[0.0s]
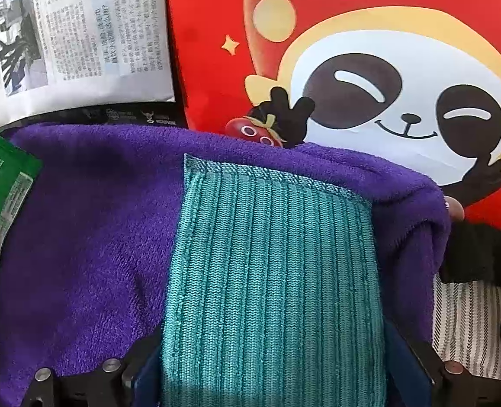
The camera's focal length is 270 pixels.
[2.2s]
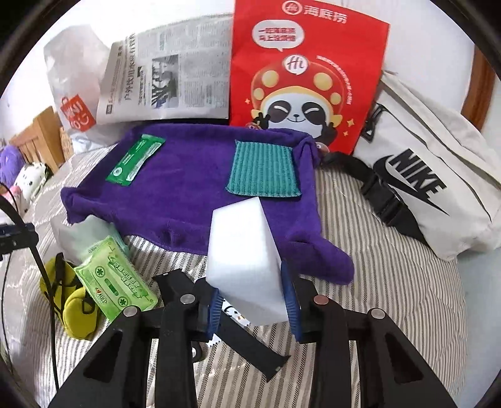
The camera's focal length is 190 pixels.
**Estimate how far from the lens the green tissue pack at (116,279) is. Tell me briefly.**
Maybe 124 millimeters.

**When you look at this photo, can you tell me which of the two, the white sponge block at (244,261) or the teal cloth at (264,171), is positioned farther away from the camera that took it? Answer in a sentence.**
My answer is the teal cloth.

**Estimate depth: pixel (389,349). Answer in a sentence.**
I'd say 45 millimeters.

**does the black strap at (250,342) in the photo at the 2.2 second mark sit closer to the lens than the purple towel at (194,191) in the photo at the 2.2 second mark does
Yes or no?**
Yes

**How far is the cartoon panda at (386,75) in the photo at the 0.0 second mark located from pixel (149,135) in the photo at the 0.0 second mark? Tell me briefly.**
Best guess: 116 millimeters.

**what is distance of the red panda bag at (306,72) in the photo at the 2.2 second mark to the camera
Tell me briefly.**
Around 221 millimeters.

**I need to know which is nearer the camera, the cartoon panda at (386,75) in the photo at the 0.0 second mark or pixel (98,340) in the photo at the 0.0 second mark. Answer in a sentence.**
The closer one is the cartoon panda at (386,75) in the photo at the 0.0 second mark.

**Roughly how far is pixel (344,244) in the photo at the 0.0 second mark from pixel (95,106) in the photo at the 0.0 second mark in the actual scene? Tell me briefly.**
About 166 millimeters, straight-line.

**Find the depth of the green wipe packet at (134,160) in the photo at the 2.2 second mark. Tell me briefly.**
Roughly 273 millimeters from the viewpoint.

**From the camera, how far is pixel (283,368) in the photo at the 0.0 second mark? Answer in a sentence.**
That's 75 millimeters.

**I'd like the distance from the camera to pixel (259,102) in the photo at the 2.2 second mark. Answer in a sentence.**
Pixel (259,102) in the photo at the 2.2 second mark sits about 275 millimeters away.

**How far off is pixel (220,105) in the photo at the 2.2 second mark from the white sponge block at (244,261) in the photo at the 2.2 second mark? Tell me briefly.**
~299 millimeters

